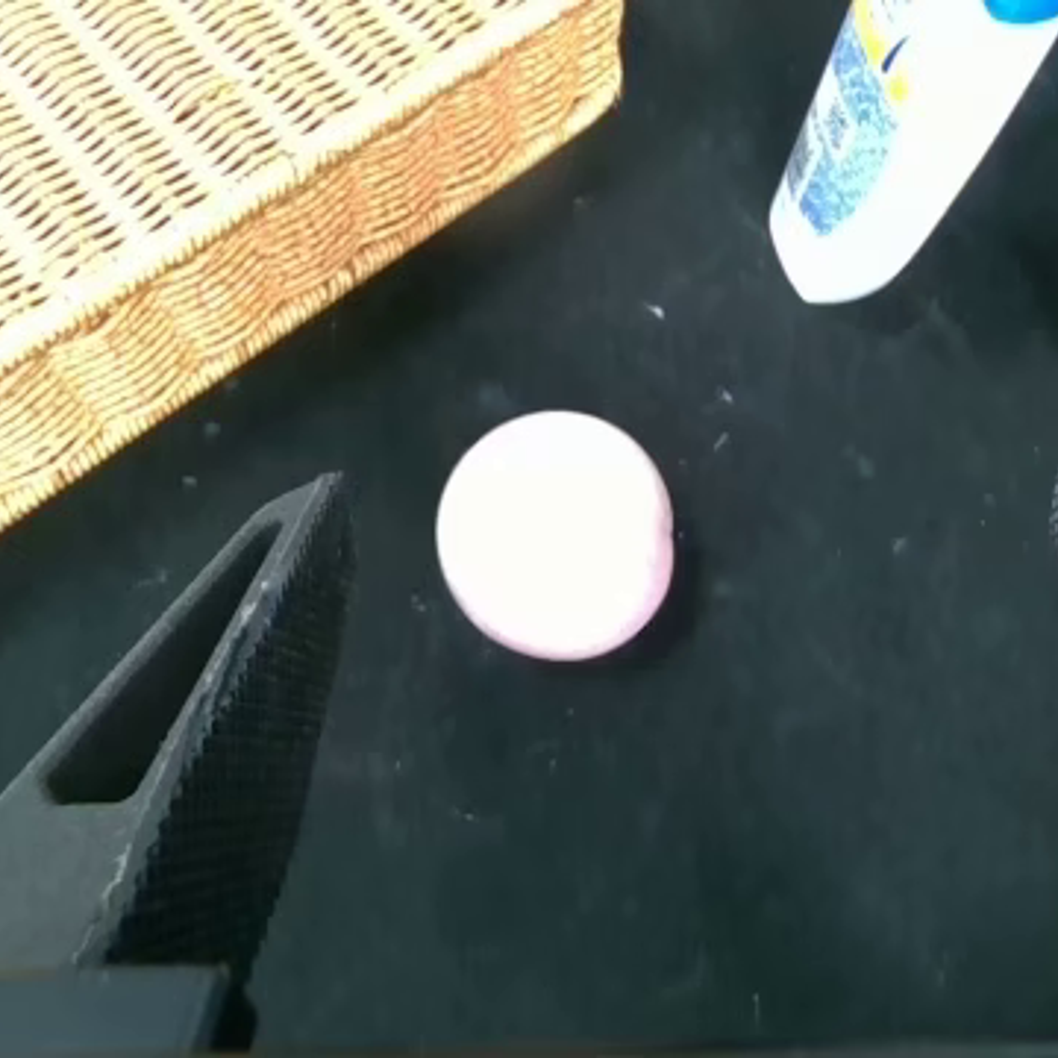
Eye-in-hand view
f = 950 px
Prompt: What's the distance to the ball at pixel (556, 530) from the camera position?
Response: 25.4cm.

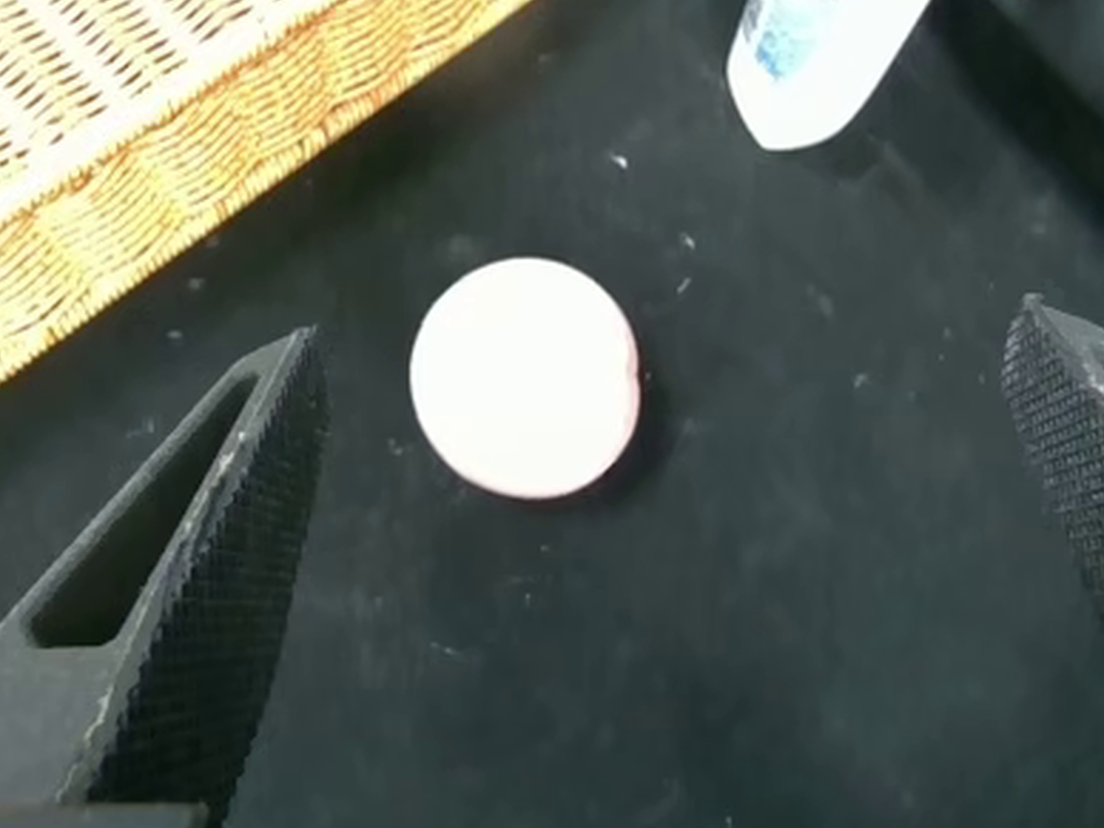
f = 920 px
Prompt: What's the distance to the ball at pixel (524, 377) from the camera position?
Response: 25.6cm.

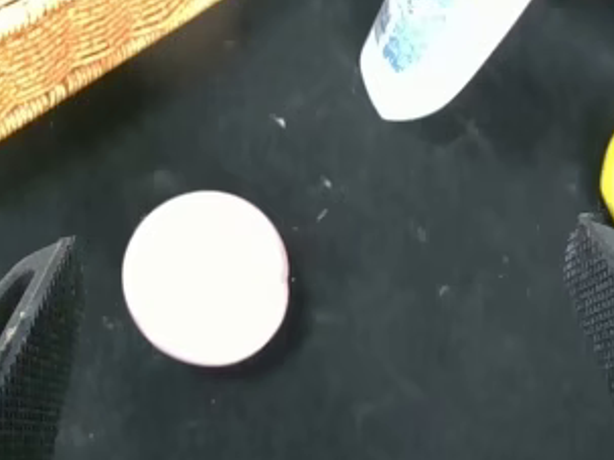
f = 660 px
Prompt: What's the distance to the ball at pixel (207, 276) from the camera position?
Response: 25.0cm.

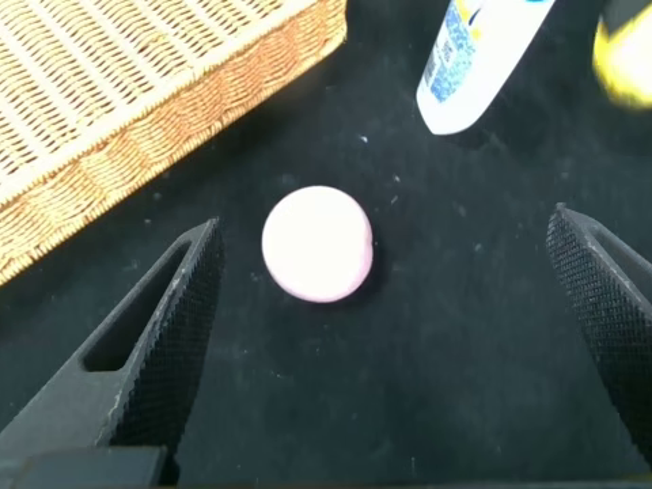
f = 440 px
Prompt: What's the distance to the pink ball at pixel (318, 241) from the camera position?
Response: 25.2cm.

